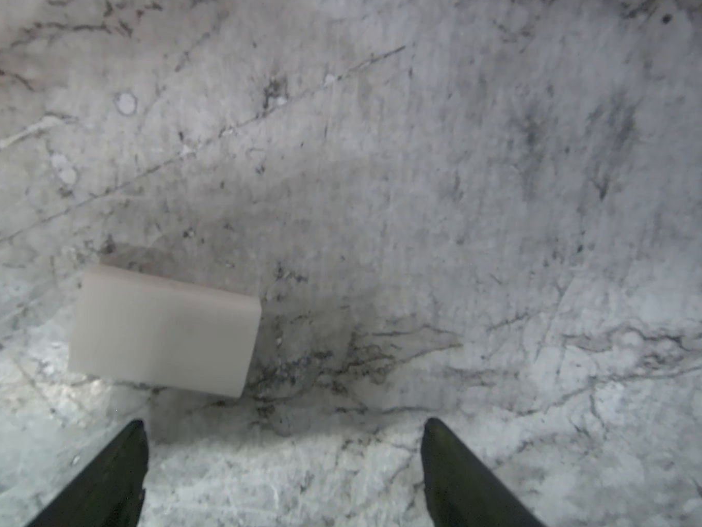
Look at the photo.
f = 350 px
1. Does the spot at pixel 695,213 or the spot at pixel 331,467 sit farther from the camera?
The spot at pixel 695,213
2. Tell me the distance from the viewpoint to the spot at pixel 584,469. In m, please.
0.158 m
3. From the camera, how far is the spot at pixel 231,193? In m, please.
0.090 m
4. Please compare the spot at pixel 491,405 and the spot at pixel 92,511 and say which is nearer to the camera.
The spot at pixel 92,511
